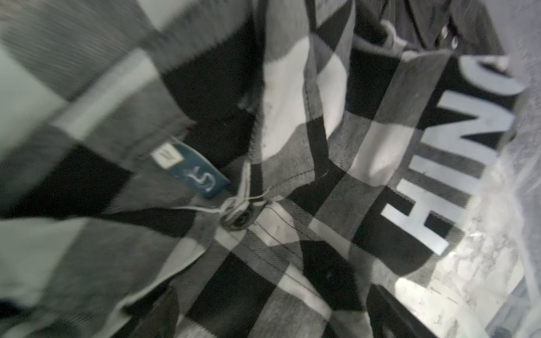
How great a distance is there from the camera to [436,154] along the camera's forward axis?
118mm

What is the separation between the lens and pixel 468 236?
0.29 metres

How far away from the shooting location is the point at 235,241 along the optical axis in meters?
0.12

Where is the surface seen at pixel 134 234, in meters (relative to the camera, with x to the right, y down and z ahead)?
(-0.063, 0.029, 0.097)

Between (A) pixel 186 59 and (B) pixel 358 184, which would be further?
(B) pixel 358 184

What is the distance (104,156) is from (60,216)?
0.089ft

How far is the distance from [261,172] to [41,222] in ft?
0.27

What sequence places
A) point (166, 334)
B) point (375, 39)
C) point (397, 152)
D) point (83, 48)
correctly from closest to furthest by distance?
point (83, 48) < point (166, 334) < point (397, 152) < point (375, 39)

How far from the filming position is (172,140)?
8.8cm

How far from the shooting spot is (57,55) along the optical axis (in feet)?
0.21

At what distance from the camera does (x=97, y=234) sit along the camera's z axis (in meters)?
0.09

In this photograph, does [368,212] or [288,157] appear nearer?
[288,157]

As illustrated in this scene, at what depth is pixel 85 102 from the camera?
0.231ft

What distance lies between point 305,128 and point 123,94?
75 millimetres

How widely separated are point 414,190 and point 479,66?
0.07 m

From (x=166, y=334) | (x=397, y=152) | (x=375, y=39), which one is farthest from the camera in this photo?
(x=375, y=39)

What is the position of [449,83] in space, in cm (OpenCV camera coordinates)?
(10.0, -4.5, 12.0)

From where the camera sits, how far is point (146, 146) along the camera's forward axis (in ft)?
0.28

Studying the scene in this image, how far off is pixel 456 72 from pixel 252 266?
0.15 metres

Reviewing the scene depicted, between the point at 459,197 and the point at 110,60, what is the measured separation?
0.16m

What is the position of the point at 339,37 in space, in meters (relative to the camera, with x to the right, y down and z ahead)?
(0.036, -0.064, 0.112)

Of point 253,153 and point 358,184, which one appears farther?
point 358,184

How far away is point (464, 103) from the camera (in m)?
0.11
